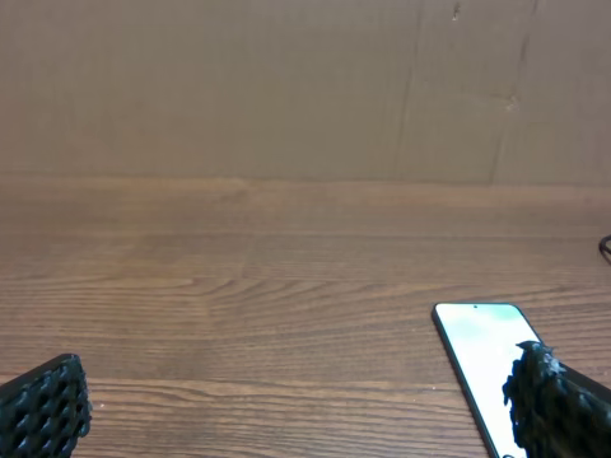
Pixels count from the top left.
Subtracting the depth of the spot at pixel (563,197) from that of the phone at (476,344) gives -26.2 cm.
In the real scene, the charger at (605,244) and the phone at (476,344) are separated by 26.9 cm, point to point.
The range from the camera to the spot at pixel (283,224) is 50.0 cm.
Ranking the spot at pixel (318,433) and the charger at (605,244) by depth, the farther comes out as the charger at (605,244).
